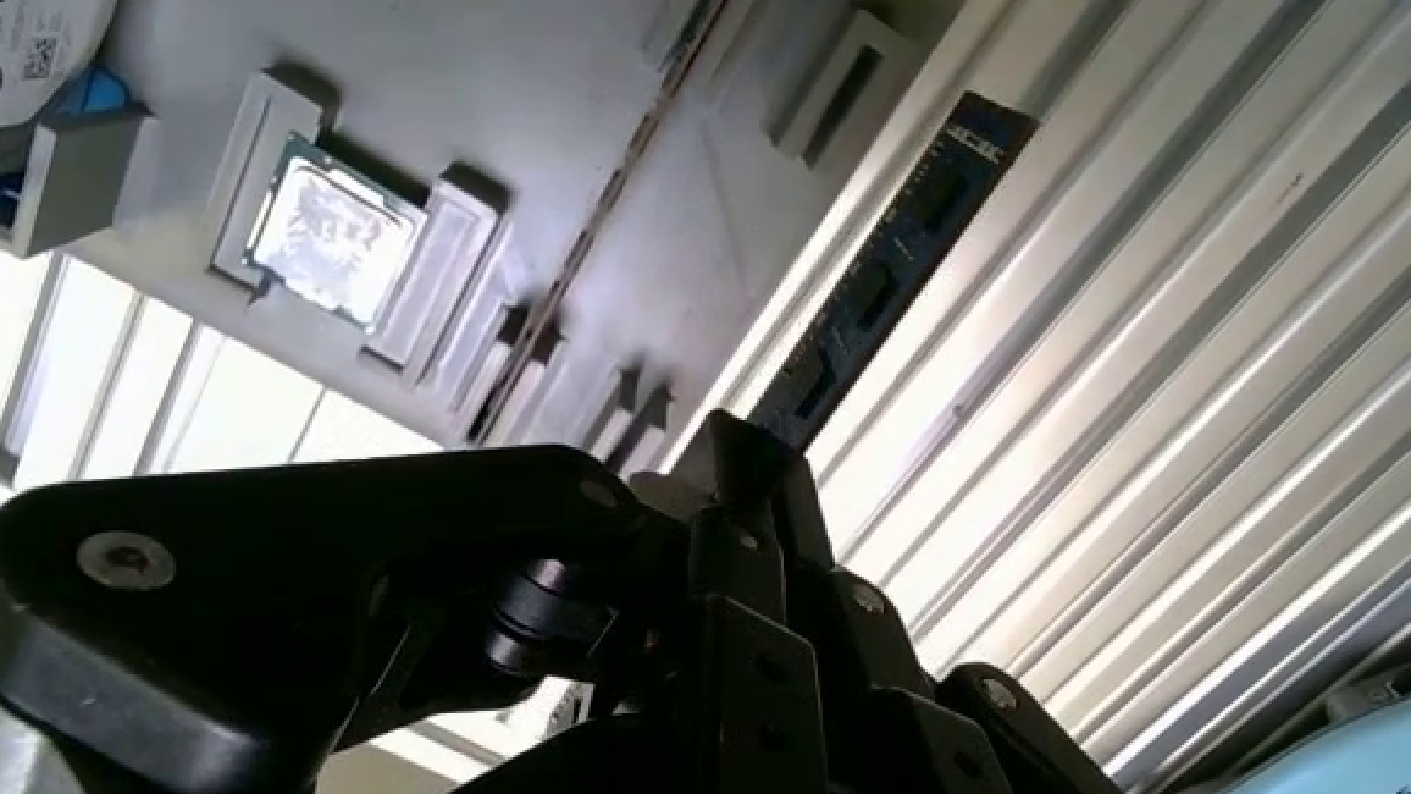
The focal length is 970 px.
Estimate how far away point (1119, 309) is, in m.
0.270
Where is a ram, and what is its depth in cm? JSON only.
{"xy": [897, 250], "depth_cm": 14.4}
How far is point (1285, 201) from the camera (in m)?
0.255
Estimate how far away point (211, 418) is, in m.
0.288
